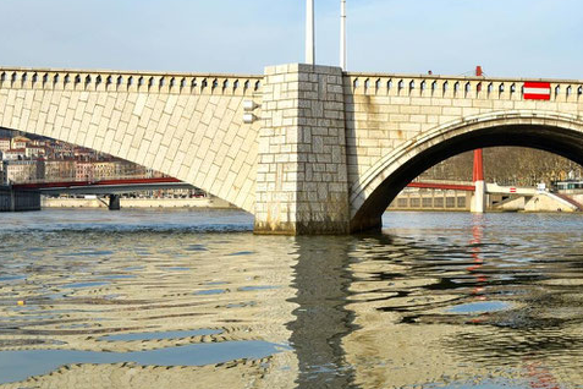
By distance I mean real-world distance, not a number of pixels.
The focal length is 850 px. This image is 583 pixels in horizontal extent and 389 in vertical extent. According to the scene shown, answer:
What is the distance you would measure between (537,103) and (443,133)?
415 centimetres

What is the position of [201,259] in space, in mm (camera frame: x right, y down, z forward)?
(-2219, 1605, 20991)

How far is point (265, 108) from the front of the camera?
34.3 meters

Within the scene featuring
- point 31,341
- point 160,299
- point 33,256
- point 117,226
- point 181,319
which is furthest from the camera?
point 117,226

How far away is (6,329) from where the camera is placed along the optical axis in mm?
9486

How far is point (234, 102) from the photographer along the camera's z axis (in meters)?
35.4

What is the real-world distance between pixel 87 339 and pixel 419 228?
40521 mm

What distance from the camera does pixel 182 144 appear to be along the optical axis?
3603cm

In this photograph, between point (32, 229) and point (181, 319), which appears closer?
point (181, 319)

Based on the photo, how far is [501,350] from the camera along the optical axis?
8222 mm

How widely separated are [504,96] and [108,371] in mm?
30683

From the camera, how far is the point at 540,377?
695cm

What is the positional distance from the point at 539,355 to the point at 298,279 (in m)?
7.96

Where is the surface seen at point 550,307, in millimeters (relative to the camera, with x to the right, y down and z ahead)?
(3520, 1536, 11501)

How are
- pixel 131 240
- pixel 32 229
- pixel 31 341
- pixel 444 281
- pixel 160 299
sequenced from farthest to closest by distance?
pixel 32 229 > pixel 131 240 > pixel 444 281 > pixel 160 299 > pixel 31 341

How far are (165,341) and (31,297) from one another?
4.55m

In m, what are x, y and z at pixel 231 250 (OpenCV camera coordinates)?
(-1.74, 1.62, 24.90)

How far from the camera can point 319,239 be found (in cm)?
3067

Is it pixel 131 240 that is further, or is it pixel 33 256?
pixel 131 240

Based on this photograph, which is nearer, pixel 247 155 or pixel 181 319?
pixel 181 319

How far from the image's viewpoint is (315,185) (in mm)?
33714

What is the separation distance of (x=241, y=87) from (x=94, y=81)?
20.4 feet

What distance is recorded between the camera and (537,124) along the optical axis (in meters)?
35.6
